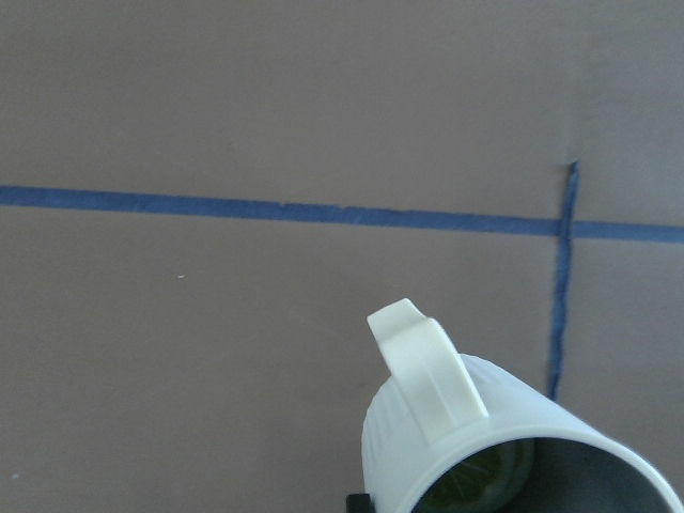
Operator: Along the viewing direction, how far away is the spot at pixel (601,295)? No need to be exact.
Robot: 30 centimetres
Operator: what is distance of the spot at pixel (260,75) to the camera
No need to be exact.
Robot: 27 centimetres
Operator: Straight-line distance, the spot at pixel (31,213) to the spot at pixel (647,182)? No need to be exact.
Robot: 35 centimetres
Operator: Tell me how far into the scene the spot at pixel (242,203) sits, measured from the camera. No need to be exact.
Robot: 27 centimetres
